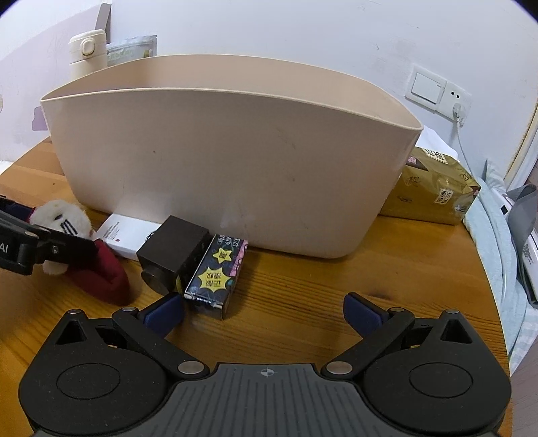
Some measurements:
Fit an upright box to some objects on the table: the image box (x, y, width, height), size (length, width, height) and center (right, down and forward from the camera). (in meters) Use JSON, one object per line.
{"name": "black box", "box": [137, 216, 75, 79], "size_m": [0.046, 0.036, 0.031], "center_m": [-0.062, 0.029, 0.154]}

